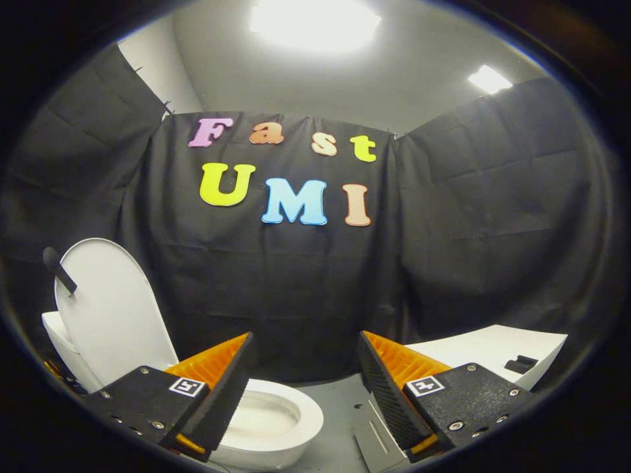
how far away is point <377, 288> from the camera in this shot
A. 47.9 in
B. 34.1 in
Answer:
A
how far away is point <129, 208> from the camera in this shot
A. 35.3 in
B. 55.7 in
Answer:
A
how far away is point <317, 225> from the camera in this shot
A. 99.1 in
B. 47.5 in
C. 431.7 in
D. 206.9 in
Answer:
B
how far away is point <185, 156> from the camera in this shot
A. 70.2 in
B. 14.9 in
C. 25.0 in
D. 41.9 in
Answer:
D
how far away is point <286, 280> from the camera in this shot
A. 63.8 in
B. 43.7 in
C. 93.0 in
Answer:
B
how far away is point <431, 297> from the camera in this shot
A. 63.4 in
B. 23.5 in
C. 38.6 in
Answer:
C
